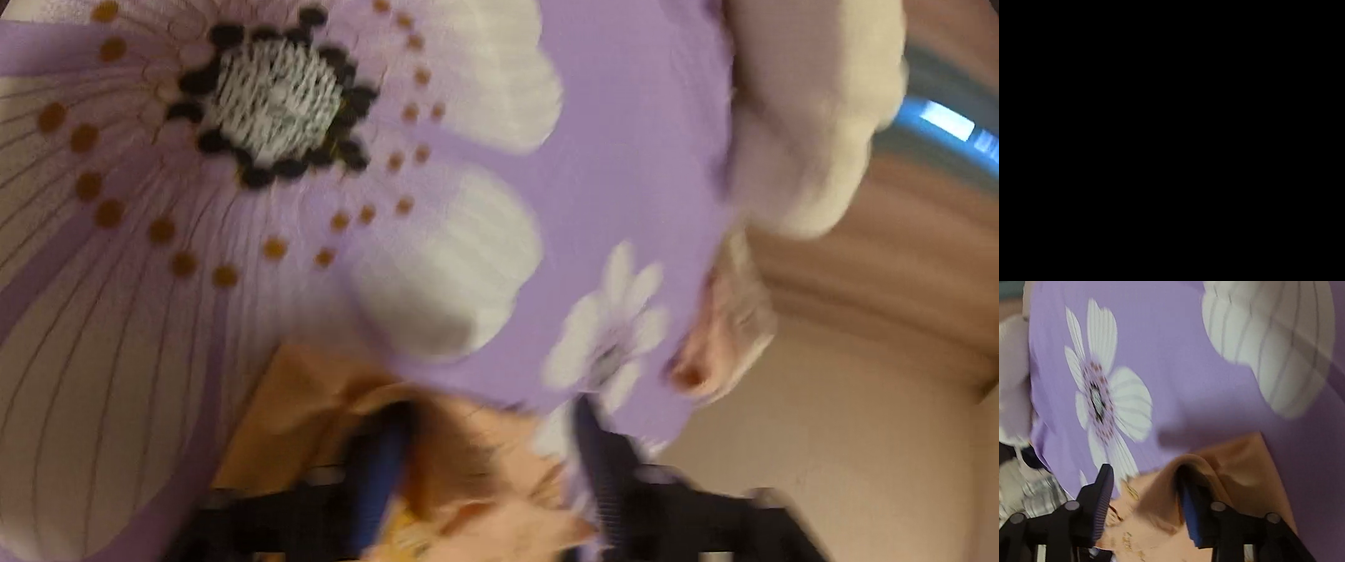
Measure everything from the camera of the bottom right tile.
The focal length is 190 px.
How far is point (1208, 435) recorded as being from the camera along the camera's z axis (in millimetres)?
99

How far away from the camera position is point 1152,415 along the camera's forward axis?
0.429 feet

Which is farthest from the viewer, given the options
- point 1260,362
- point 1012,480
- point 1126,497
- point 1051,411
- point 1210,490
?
point 1012,480

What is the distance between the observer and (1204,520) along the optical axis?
7.1 centimetres

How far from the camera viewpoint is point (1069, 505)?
6.7cm

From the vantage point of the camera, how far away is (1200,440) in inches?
4.10

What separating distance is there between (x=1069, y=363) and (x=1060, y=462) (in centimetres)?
38.6

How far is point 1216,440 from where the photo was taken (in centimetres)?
9.6

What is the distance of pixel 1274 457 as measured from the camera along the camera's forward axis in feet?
0.245

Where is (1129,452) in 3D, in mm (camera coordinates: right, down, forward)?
(-40, 30, 175)

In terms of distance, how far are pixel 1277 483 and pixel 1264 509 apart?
1.6 centimetres

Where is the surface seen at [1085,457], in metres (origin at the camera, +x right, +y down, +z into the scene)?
(-0.144, 0.061, 0.295)

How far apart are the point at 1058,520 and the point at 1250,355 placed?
0.099 meters

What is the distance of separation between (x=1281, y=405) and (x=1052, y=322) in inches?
11.39

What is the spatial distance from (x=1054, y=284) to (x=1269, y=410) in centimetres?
27.2

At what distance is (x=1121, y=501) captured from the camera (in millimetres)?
196

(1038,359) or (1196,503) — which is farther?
(1038,359)

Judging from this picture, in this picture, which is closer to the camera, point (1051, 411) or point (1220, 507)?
point (1220, 507)

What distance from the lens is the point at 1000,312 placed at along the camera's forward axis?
61.4cm

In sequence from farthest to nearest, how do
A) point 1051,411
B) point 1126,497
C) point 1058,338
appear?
point 1051,411
point 1058,338
point 1126,497

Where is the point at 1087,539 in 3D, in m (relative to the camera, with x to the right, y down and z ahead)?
(-0.030, 0.045, 0.057)

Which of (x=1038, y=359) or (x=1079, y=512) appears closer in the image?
(x=1079, y=512)

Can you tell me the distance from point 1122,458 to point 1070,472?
359 mm
